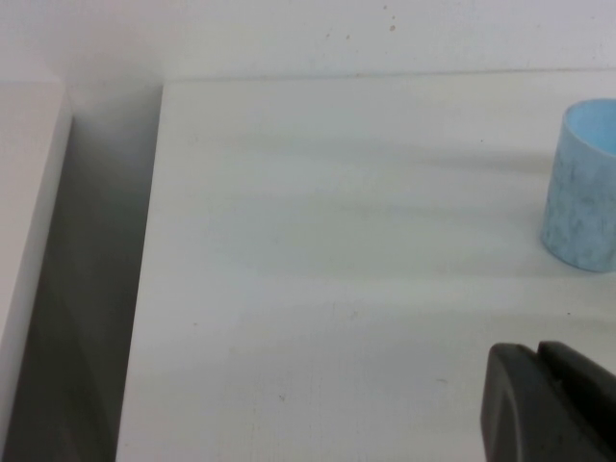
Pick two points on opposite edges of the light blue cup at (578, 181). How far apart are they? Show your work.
Actual size ≈ 10.2 cm
Opposite edges: (578, 103), (578, 268)
Size in pixels = 268 − 103 = 165 px
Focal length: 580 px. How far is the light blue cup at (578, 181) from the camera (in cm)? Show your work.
Depth = focal length × actual size ÷ size in pixels = 580 × 10.2 ÷ 165 = 35.9 cm
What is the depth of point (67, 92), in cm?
59.0
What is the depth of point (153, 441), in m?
0.273
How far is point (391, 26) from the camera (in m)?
0.584
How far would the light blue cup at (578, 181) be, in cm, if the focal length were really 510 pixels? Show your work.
Depth = focal length × actual size ÷ size in pixels = 510 × 10.2 ÷ 165 = 31.5 cm
